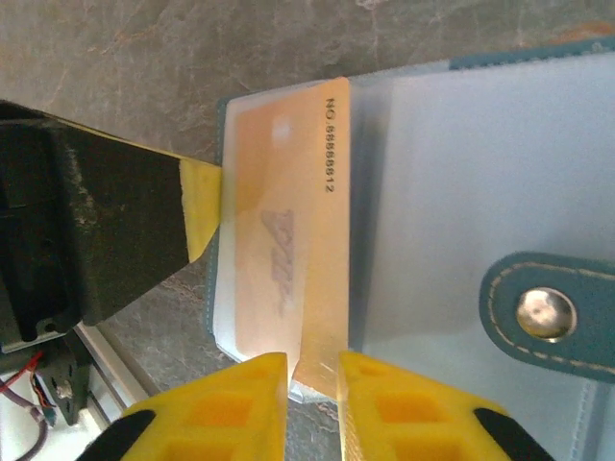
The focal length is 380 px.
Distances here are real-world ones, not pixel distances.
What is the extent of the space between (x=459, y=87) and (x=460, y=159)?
0.017m

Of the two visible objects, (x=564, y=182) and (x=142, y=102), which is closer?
(x=564, y=182)

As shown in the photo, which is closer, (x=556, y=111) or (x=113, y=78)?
(x=556, y=111)

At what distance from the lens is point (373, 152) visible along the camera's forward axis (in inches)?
4.20

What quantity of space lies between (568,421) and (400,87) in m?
0.088

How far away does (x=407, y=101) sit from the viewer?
0.325ft

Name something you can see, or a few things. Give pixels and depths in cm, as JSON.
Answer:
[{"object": "orange credit card", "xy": [289, 212], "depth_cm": 11.3}]

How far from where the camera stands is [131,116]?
216mm

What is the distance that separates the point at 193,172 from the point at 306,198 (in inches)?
1.58

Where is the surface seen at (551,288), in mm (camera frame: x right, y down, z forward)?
(44, 11, 68)

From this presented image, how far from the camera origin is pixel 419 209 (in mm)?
98

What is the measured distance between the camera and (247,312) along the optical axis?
5.22 inches

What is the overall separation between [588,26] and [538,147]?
0.027 meters

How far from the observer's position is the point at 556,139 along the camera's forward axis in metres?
0.077

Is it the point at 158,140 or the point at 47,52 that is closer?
the point at 158,140

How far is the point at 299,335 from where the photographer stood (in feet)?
0.362

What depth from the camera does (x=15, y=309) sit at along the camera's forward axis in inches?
4.06

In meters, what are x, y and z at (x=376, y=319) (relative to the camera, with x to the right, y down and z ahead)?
(0.019, 0.027, 0.109)
